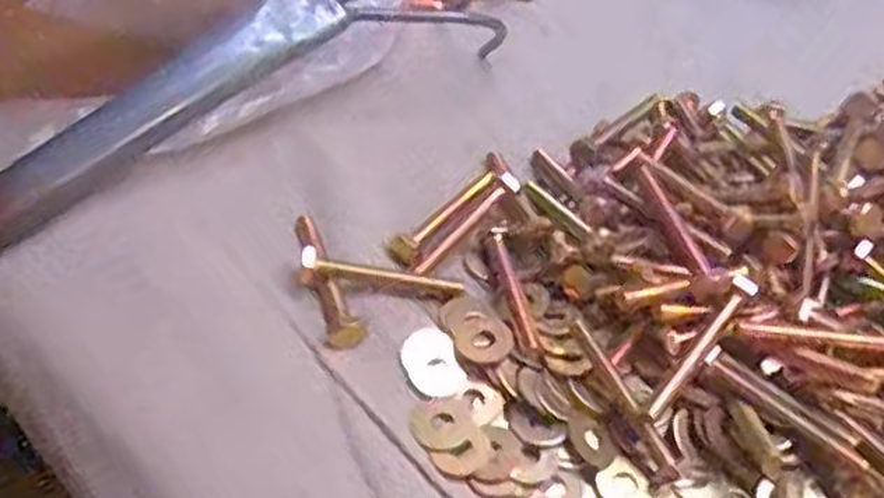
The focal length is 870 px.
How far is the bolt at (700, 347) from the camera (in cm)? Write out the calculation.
Edge pixels: (750, 278), (645, 417)
Physical size ≈ 6.3 cm
Size in the image = √((750 - 645)² + (417 - 278)²) = 174 px
Depth = focal length · physical size / size in the image = 870 · 6.3 / 174 = 31.5 cm
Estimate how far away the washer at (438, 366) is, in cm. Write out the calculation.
Edge pixels: (416, 329), (445, 398)
Physical size ≈ 2.8 cm
Size in the image = √((445 - 416)² + (398 - 329)²) = 75 px
Depth = focal length · physical size / size in the image = 870 · 2.8 / 75 = 32.5 cm
